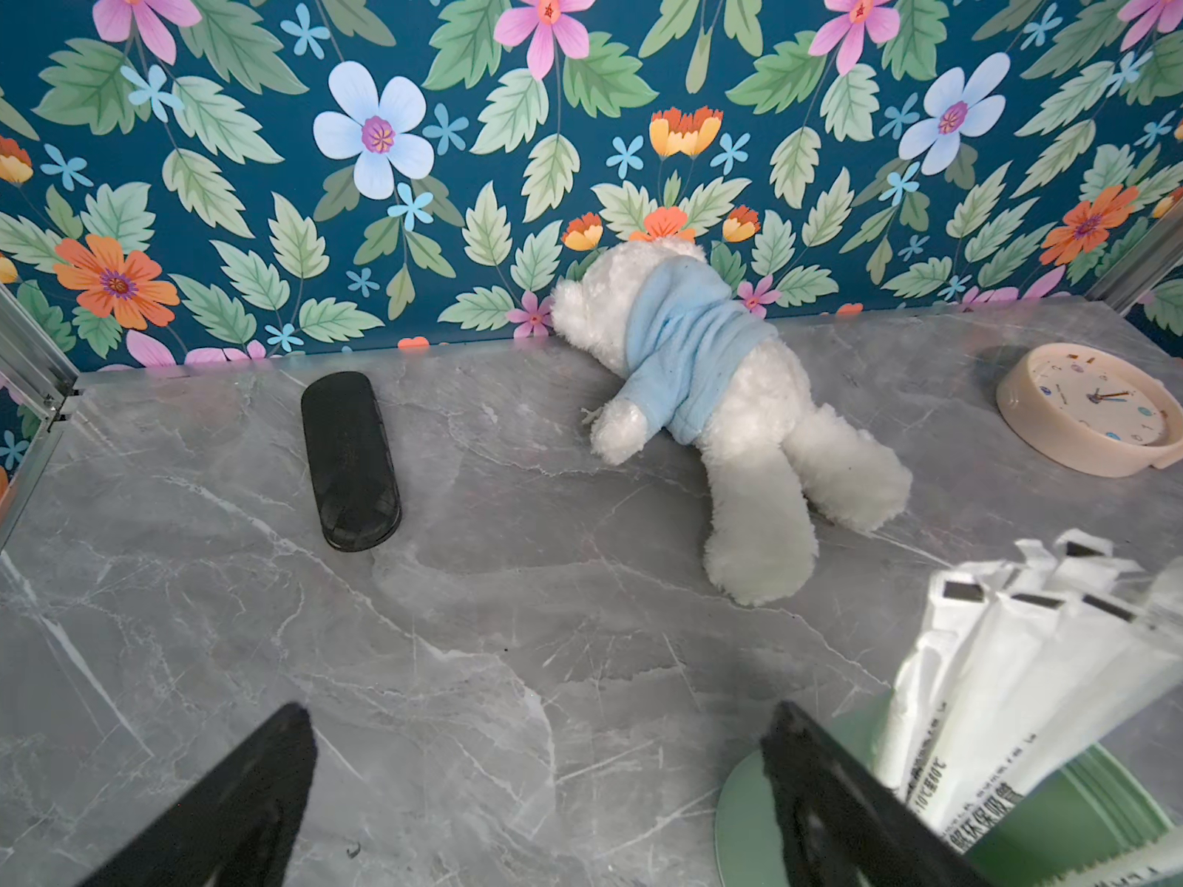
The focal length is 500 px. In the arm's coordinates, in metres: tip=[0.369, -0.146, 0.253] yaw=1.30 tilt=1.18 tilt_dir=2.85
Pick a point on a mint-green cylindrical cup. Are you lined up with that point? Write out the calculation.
Mint-green cylindrical cup: pixel (1106, 814)
Going straight down, the gripper lands at: (528, 844)
Offset right in the image ≈ 0.199 m
Offset up in the image ≈ -0.003 m
Image right, in the arm's axes = (cos(yaw), sin(yaw)) = (cos(1.30), sin(1.30)) = (0.267, 0.964)
Image up, in the arm's axes = (-sin(yaw), cos(yaw)) = (-0.964, 0.267)
Move = offset right · image right + offset up · image up = 0.199 · (0.267, 0.964) + (-0.003) · (-0.964, 0.267) = (0.056, 0.191) m
Target = tip + move = (0.369, -0.146) + (0.056, 0.191) = (0.425, 0.045) m
Distance to move = √(0.056² + 0.191²) = 0.199 m
Lined up (within 0.02 m)? 0.199 ≥ 0.02, so no
